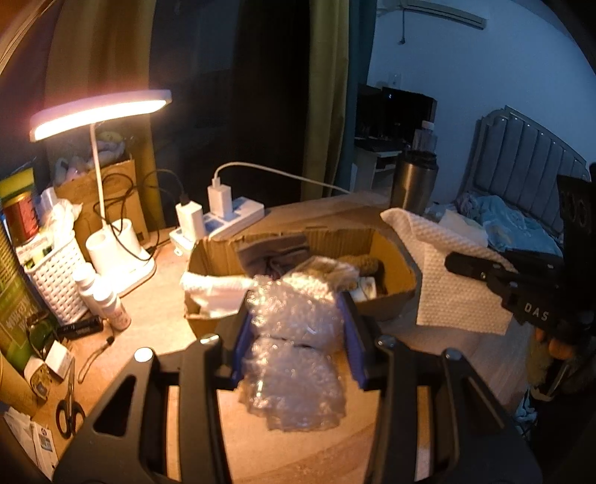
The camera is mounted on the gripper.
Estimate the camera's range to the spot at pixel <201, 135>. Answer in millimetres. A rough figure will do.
roughly 679 millimetres

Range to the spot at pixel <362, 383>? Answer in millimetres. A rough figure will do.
roughly 66 millimetres

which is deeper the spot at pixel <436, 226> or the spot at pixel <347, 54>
the spot at pixel <347, 54>

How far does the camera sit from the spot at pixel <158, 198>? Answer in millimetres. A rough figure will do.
roughly 443 millimetres

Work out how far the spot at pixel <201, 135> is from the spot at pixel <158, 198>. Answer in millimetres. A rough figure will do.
roughly 357 millimetres

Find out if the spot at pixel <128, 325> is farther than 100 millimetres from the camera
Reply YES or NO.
YES

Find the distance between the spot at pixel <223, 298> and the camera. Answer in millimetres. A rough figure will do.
roughly 231 millimetres

